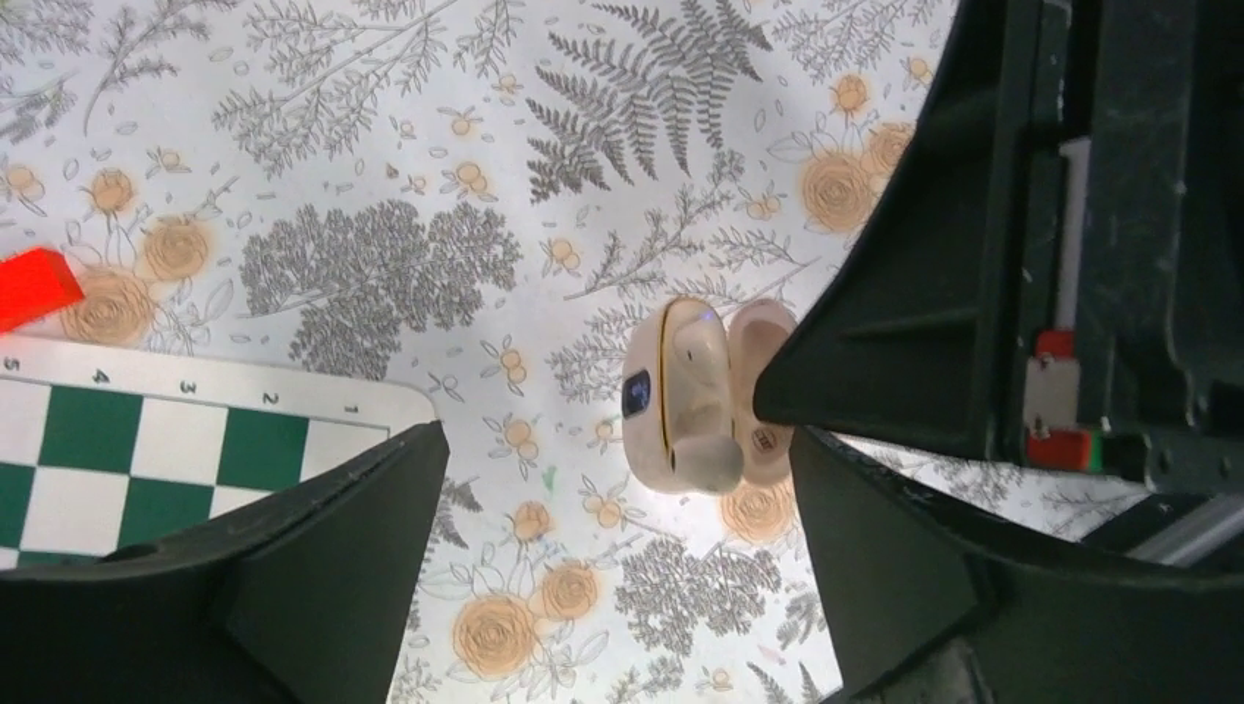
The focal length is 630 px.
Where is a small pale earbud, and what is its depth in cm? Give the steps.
Pixel: (706, 455)
Edge pixels: (671, 464), (743, 464)
Span in the image = 743 - 671 = 72 px
Real span ≈ 1.8 cm
Distance = focal length × real span / span in the image = 630 × 1.8 / 72 = 15.8 cm
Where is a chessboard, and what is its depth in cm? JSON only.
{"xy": [153, 439], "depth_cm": 28.9}
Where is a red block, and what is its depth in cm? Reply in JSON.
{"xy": [40, 289], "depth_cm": 27.6}
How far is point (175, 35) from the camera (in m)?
0.30
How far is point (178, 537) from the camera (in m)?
0.08
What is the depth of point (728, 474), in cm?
15.8
